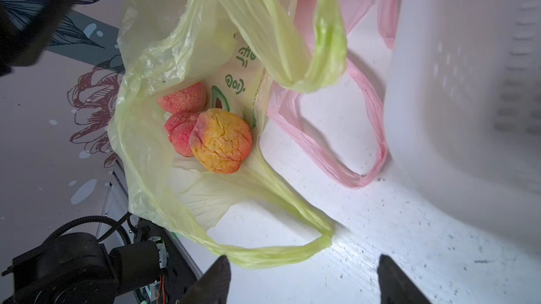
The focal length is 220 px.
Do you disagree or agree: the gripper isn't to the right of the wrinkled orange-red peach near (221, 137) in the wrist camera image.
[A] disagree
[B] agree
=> [A]
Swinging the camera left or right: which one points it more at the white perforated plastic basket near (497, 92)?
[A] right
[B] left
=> [A]
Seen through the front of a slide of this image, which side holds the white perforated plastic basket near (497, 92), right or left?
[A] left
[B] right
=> [B]
